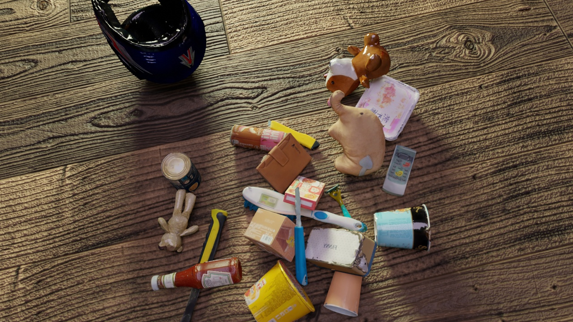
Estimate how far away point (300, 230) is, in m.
0.925
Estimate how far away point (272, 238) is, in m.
0.927
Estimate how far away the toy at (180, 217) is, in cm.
101.9
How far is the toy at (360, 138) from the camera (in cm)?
103.6
